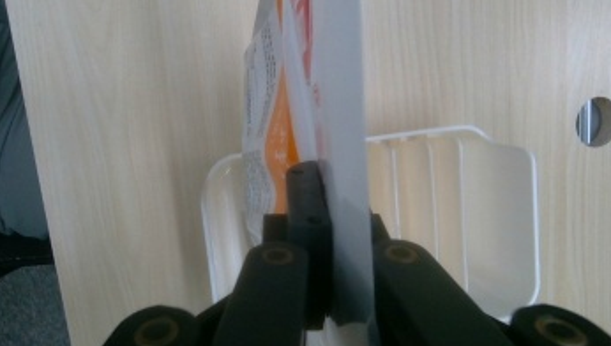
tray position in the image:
x=498, y=210
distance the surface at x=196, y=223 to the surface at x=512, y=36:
13.3 inches.
